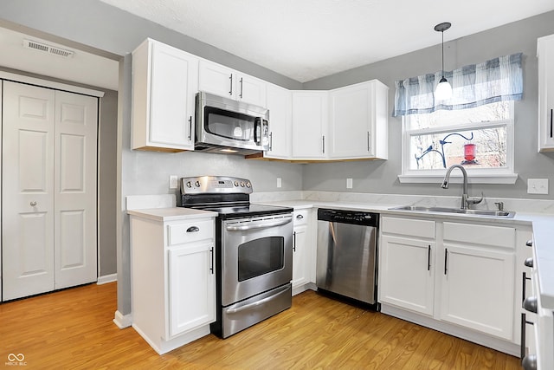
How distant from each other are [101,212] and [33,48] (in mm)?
1727

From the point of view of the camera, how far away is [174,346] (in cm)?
202

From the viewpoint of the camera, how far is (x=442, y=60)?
2.75m

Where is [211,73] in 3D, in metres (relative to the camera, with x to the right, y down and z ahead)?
(-0.55, -0.93, 2.49)

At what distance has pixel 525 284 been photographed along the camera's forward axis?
1853 millimetres

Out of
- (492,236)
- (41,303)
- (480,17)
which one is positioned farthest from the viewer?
(41,303)

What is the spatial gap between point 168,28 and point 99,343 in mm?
2493

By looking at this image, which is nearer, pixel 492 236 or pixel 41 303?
pixel 492 236

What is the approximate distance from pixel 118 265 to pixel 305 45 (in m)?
2.55

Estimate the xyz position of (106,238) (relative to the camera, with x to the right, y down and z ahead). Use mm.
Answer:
(-1978, 621, 3447)

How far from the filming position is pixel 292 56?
3.11 m

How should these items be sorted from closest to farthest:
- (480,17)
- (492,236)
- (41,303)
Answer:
(492,236) → (480,17) → (41,303)

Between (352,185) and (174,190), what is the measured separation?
6.31 feet

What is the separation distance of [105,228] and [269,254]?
214 centimetres

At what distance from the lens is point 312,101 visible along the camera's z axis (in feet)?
10.8

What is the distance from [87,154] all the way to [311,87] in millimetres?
2742

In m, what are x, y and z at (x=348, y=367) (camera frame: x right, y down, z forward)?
(0.44, 1.12, 1.82)

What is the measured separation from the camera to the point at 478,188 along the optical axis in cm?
255

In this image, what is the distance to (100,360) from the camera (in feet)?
6.15

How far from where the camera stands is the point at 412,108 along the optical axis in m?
2.91

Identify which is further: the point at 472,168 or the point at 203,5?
the point at 472,168

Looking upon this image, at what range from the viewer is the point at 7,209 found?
2809 mm
